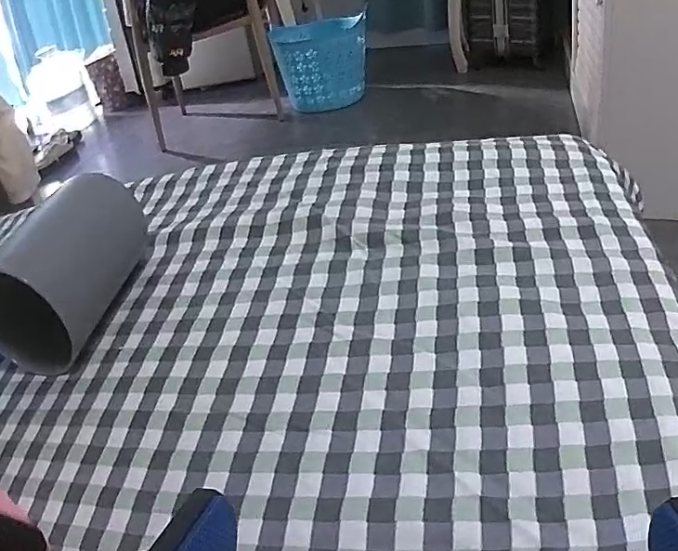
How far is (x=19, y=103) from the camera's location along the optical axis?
3.165 m

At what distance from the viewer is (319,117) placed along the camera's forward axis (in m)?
1.978

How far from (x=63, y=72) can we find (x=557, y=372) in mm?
3022

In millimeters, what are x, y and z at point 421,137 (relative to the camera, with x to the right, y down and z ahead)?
(238, -419, 1696)

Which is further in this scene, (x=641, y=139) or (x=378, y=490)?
(x=641, y=139)

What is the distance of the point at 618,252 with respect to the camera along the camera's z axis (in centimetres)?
26.6

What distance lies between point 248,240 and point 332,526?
198 millimetres

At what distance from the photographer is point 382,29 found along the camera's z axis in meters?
2.500

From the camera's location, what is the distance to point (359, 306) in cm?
27.1

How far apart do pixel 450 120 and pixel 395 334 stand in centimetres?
164.7

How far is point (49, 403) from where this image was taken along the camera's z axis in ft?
0.855

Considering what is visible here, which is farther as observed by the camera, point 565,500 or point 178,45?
point 178,45

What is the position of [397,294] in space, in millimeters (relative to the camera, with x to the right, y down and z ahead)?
(28, 9, 273)

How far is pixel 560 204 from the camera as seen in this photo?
310mm

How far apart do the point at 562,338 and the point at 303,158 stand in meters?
0.247

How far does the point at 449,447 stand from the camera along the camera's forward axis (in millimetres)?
196

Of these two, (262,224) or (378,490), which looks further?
(262,224)

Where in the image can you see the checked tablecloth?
(427, 349)
